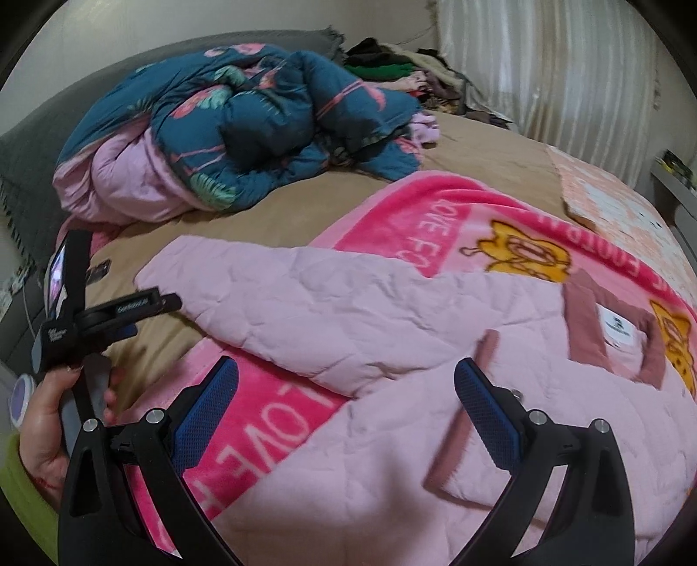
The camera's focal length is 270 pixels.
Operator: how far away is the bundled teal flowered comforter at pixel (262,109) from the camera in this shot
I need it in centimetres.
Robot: 48.2
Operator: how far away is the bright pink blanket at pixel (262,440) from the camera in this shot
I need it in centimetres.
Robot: 20.8
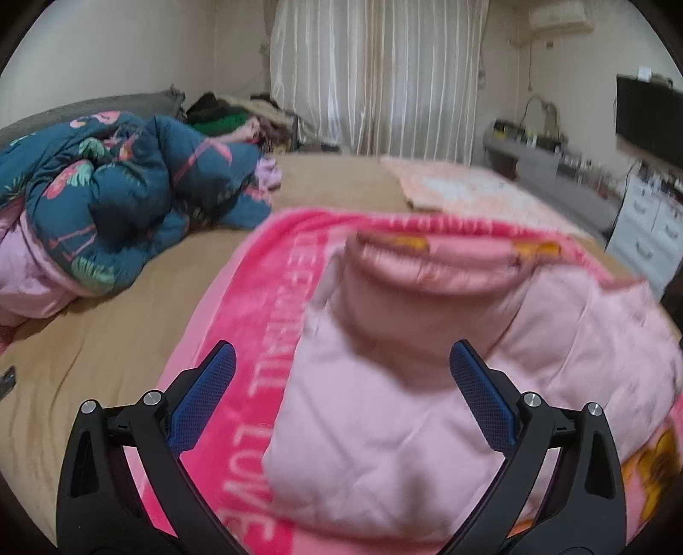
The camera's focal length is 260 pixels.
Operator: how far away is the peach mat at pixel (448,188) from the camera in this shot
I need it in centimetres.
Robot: 96.6
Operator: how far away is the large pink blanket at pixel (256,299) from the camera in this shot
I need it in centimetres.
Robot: 40.0
